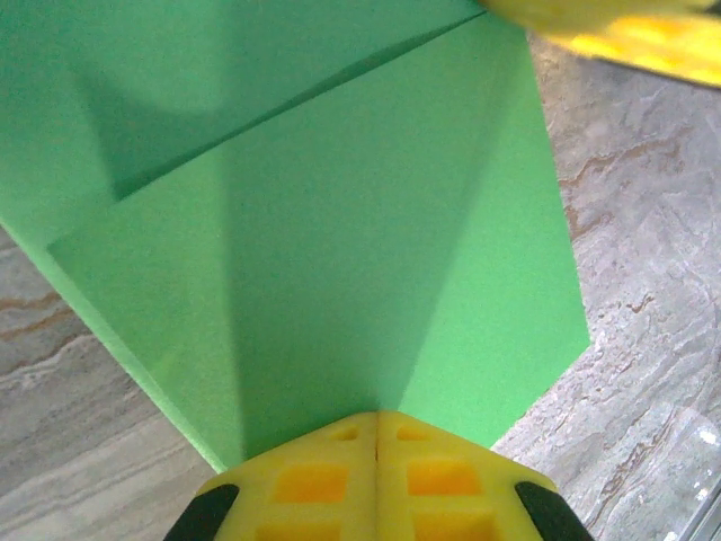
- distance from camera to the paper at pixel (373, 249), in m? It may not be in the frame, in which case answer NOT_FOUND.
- It's 0.081 metres away.
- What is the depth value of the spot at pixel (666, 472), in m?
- I'd say 0.188 metres.
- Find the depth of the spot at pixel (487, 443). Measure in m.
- About 0.108 metres.
